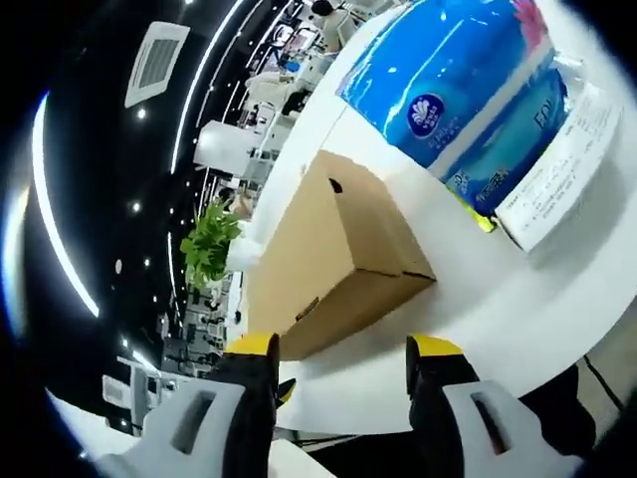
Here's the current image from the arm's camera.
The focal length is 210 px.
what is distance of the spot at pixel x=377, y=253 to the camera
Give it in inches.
5.3 in
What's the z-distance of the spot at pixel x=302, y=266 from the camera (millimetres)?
173 mm
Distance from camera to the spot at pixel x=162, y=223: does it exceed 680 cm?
no
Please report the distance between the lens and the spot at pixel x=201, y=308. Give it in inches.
192.5 in
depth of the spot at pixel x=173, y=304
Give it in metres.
4.452 m
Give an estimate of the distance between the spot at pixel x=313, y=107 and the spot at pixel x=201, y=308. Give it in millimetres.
6081 mm
